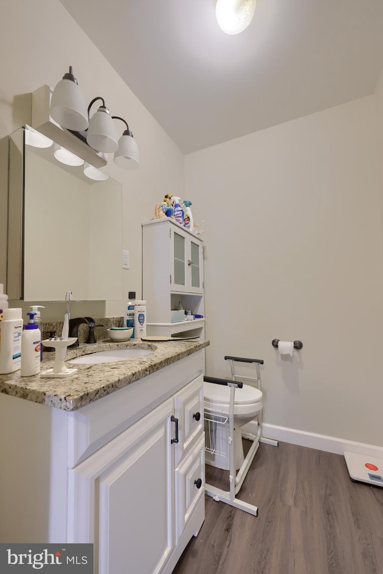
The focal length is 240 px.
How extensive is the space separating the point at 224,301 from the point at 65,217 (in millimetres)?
1430

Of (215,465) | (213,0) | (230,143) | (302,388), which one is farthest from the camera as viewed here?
(230,143)

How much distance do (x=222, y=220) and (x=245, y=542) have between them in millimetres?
2091

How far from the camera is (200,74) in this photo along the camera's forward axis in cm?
157

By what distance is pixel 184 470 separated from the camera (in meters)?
0.96

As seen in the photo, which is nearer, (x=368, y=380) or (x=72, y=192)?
(x=72, y=192)

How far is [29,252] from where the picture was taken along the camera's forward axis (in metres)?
0.97

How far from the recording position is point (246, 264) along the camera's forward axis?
6.86 feet

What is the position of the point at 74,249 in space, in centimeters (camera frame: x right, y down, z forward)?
(-59, -19, 120)

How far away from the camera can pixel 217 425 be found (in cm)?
152

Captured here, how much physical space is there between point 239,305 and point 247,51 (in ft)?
5.62

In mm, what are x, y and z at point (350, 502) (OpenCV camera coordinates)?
(870, 1177, 1302)

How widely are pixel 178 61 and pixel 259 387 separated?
2.32 metres

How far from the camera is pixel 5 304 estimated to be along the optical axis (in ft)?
2.42

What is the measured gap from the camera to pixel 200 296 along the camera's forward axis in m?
2.14

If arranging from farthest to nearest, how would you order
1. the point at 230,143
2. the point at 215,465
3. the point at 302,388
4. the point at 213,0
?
the point at 230,143 → the point at 302,388 → the point at 215,465 → the point at 213,0

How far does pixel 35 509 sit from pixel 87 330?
742mm

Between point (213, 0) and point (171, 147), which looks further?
point (171, 147)

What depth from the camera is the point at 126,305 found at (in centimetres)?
153

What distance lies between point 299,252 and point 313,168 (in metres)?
0.68

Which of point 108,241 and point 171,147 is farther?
point 171,147

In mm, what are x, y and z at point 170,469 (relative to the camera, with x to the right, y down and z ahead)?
(-75, 663, 865)

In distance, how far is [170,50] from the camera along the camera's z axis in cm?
142
